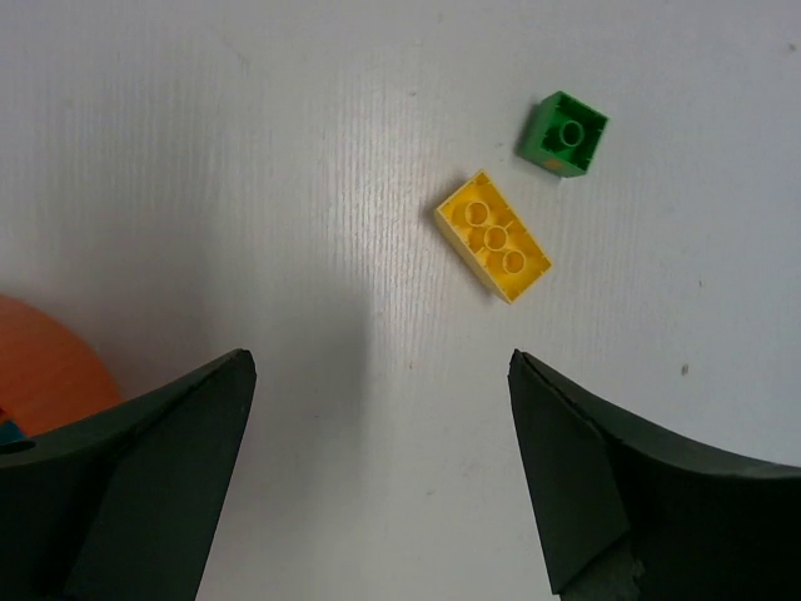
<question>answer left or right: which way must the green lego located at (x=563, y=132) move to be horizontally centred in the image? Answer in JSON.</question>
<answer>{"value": "left"}</answer>
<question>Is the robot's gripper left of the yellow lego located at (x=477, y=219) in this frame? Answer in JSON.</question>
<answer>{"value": true}</answer>
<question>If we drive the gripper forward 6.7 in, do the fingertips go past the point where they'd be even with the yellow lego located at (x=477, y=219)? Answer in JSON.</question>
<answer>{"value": true}</answer>
